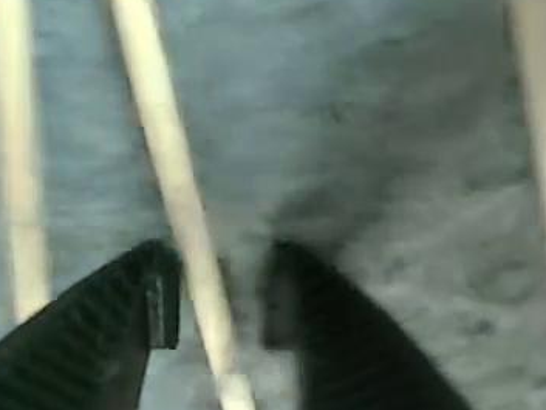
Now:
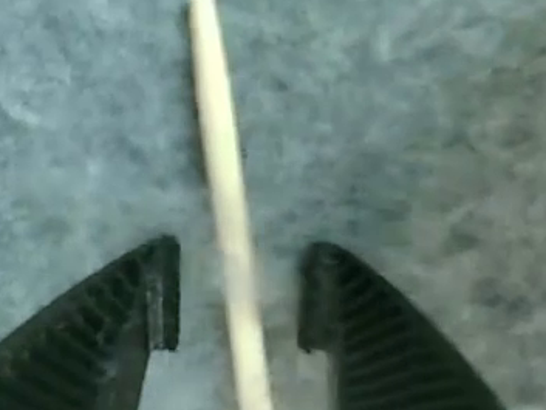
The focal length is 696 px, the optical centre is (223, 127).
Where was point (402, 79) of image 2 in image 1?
[281, 32]
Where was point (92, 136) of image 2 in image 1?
out of view
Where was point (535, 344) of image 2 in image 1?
hidden
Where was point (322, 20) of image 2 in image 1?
out of view
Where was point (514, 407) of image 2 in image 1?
hidden
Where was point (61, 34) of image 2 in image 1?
out of view
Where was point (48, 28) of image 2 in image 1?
out of view
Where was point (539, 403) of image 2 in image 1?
hidden
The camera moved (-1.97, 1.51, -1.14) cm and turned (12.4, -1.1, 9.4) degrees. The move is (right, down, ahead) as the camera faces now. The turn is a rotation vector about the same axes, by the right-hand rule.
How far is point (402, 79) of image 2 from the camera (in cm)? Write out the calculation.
Match in image 1: (281, 32)
Lens distortion: small
Corrected for the turn = (281, 32) rotated by (-12.4, 1.1, -9.4) degrees = (290, 173)
Parallax in x = 290 - 402 = -112 px
Pixels from centre = 290 - 223 = 67 px
Depth = (focal length * move right - pixels from centre * move ahead) / parallax = (696 * (-1.97) - 67 * (-1.14)) / (-112) = (-1371.12 - (-76.38)) / (-112) = -1294.74 / (-112) = 11.6 cm
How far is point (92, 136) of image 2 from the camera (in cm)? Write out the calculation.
Match in image 1: out of view, so can't triangulate
Estimated depth: about 11.6 cm
